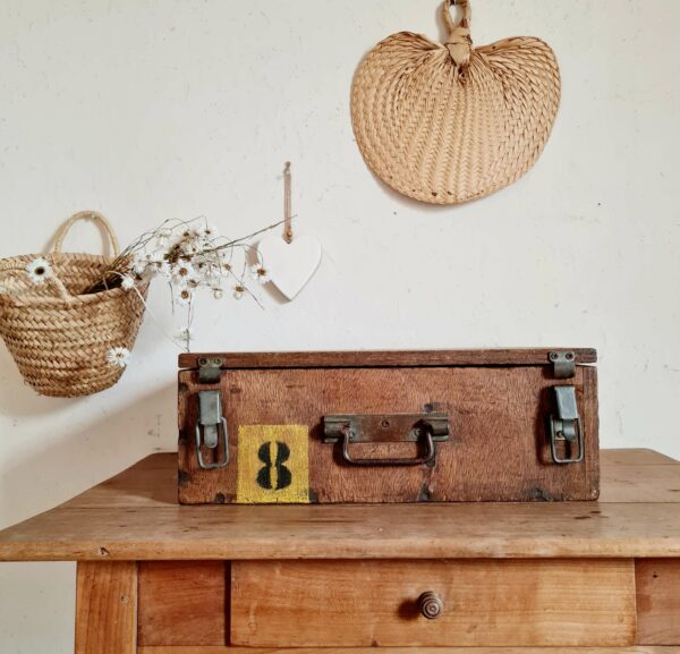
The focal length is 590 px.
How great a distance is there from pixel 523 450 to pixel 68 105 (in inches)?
52.0

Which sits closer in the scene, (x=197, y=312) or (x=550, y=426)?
(x=550, y=426)

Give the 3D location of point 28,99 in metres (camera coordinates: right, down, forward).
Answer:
(-0.77, -0.56, 1.46)

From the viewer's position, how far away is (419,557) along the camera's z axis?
750 mm

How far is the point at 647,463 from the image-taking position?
1.20m

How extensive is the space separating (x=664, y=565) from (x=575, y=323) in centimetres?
72

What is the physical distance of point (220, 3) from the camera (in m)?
1.45

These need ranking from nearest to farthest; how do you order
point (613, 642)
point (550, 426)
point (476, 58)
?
point (613, 642)
point (550, 426)
point (476, 58)

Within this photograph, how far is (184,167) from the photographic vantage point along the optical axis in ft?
4.75

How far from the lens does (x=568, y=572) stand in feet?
2.56

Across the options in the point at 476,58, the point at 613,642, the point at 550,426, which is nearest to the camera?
the point at 613,642

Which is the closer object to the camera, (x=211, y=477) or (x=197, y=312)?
(x=211, y=477)

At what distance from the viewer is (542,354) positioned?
0.94m

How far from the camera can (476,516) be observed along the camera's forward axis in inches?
33.7

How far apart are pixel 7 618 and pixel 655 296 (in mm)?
1762

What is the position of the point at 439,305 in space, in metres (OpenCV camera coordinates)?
(0.24, -0.05, 1.43)

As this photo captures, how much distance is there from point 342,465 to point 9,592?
3.47 feet

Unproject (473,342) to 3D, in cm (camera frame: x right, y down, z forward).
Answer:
(32, 4, 143)

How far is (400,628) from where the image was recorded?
782 millimetres

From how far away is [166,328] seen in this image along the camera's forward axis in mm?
1435

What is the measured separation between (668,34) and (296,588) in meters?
1.50

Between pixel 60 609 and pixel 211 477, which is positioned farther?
pixel 60 609

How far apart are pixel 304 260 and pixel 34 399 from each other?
0.74 meters
